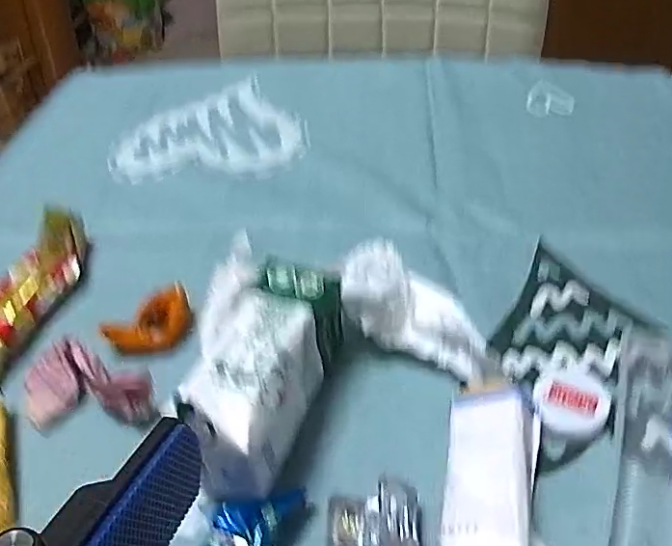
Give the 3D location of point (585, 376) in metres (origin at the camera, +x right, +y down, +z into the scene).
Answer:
(0.120, 0.052, 0.269)

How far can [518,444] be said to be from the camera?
225 mm

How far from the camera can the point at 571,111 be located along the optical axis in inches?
18.45

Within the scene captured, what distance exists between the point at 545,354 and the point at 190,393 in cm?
17.9

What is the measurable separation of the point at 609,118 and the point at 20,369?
0.484 meters

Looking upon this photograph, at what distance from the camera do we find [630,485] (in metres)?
0.235

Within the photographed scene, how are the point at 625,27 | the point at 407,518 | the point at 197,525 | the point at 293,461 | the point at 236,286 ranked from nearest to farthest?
the point at 407,518 → the point at 197,525 → the point at 293,461 → the point at 236,286 → the point at 625,27

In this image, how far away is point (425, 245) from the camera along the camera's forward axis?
359 millimetres

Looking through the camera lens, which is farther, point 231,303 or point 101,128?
point 101,128

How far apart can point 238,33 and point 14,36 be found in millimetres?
1860

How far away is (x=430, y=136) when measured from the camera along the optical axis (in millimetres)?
448

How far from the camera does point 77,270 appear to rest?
352mm

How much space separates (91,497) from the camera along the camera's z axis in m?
0.090

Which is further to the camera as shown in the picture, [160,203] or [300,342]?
[160,203]

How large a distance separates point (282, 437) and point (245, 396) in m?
0.029

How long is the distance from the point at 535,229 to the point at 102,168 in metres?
0.333

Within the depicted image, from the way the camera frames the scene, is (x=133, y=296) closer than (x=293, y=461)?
No

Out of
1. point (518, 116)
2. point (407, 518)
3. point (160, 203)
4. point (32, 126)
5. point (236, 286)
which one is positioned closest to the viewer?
point (407, 518)

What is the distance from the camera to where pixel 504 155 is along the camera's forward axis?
424mm

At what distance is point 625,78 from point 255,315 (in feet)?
1.517

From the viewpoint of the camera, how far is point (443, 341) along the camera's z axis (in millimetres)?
284

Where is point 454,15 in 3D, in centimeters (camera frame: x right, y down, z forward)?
(13.0, -29.8, 63.2)

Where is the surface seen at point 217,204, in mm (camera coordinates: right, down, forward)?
(-82, -46, 401)
